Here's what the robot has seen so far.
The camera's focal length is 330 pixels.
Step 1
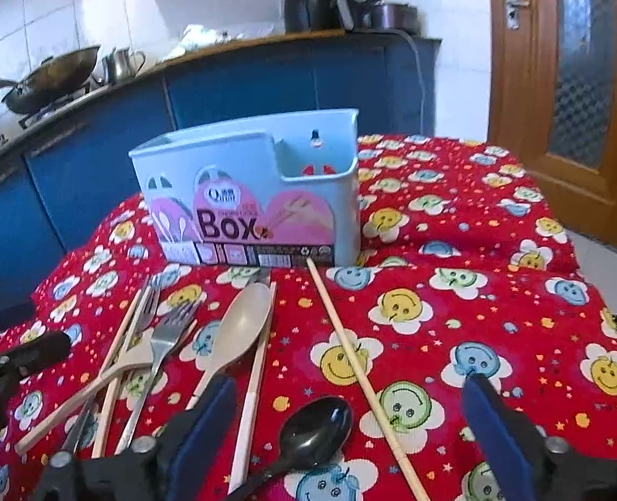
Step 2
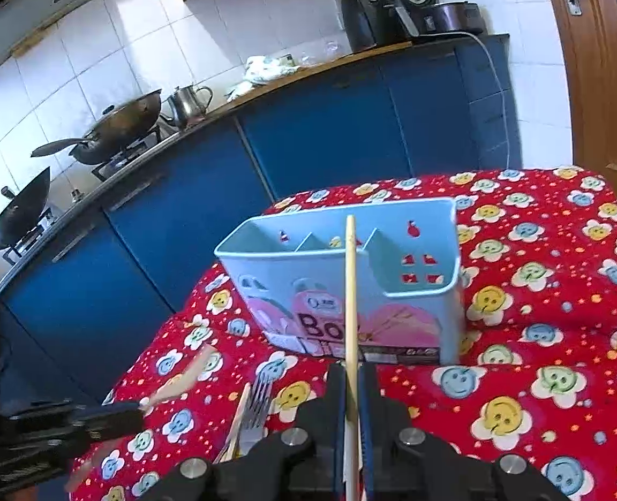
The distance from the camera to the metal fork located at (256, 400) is 26 cm.
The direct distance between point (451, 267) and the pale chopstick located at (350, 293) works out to 14 cm.
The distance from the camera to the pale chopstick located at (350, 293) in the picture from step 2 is 13 cm.
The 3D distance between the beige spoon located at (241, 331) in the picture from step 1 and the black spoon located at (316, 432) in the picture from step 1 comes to 8 cm.
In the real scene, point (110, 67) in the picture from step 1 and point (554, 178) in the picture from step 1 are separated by 179 cm, point to point.
